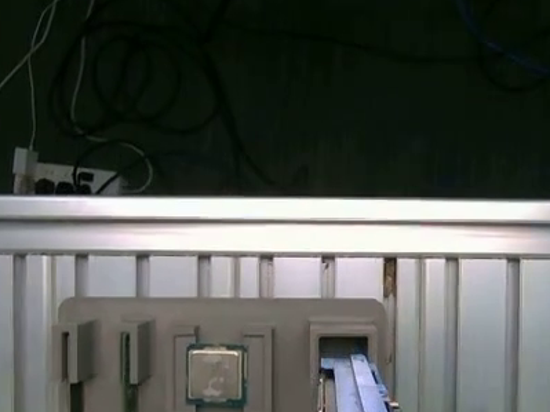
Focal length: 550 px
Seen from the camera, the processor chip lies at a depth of 331 millimeters.
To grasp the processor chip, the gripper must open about 34 millimeters.
